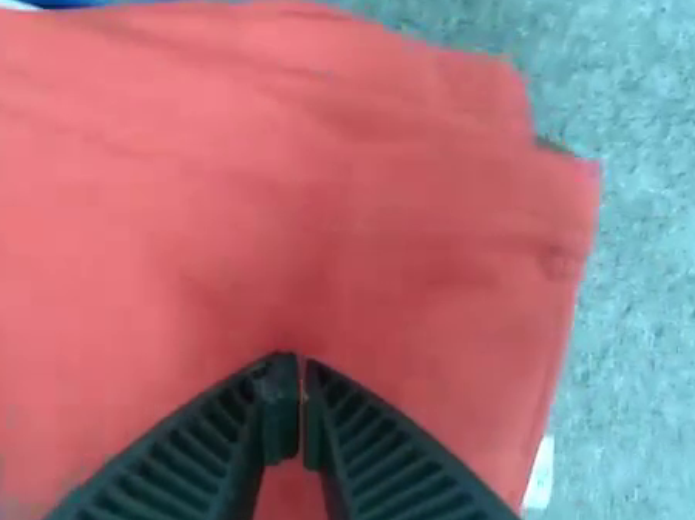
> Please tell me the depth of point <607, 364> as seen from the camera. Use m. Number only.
0.237
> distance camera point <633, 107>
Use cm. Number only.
23.2
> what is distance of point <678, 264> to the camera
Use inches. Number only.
9.5
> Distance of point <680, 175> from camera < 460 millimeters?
Yes
